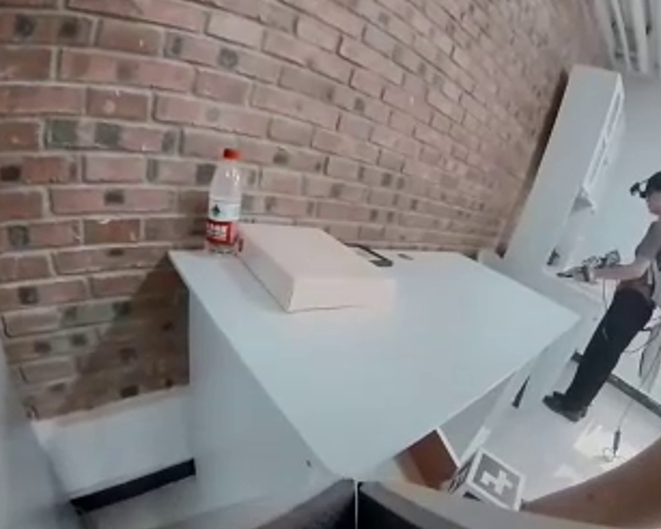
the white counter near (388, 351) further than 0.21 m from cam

yep

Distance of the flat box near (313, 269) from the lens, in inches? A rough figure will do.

23 in

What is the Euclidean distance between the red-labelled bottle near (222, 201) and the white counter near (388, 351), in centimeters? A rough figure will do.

44 cm

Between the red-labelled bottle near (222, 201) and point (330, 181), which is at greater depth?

point (330, 181)

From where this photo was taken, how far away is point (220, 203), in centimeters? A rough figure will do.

66 cm

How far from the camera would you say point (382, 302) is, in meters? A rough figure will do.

0.66 m

